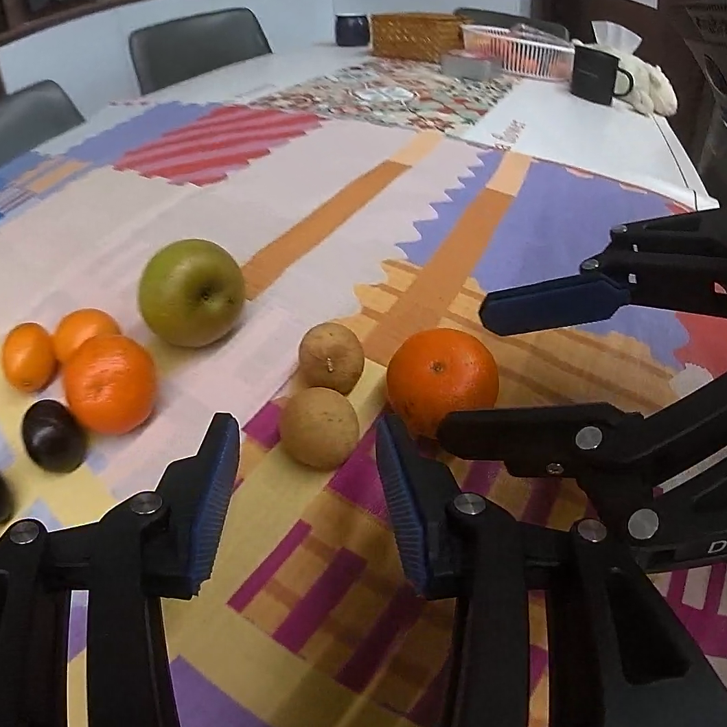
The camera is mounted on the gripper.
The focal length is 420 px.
Query: Does the left side of the frame lie nearer to the green apple than the right side does?
Result: Yes.
Query: After rotating this photo by 180 degrees, is the large orange at (443, 370) to the right or left of the green apple?
Result: Left.
